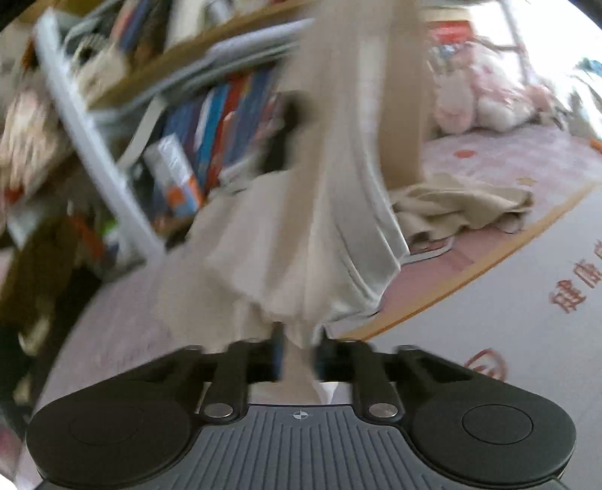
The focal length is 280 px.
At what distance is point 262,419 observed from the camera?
5.7 cm

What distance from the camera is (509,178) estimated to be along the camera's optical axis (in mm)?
263

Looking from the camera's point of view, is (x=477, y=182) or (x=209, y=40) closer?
(x=477, y=182)

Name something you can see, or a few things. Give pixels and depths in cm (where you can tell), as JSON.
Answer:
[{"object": "crumpled beige garment", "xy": [463, 207], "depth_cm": 23.0}, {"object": "pink patterned mat", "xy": [508, 158], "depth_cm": 30.1}, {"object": "grey sheet", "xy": [489, 313], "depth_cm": 14.8}, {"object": "cream garment", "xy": [331, 211]}, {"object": "red round seal", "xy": [485, 364], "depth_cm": 12.4}]

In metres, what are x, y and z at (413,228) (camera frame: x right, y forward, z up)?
(0.102, 0.243, 0.029)

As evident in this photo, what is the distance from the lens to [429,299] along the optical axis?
181mm

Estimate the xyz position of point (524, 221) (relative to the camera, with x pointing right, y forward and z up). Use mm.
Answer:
(194, 189, 34)

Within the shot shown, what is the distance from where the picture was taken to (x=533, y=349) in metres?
0.113

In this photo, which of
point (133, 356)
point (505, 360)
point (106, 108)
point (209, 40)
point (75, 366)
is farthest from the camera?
point (106, 108)

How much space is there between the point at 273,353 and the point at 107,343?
1.130 ft

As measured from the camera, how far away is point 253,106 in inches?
18.63

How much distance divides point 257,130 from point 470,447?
21.60 inches

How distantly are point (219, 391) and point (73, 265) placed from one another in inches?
21.97

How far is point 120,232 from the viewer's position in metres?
0.536

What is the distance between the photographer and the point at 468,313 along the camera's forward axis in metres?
0.156

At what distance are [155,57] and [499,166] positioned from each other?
23.92 inches

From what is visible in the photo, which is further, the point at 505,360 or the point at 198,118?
the point at 198,118

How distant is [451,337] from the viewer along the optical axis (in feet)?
0.485
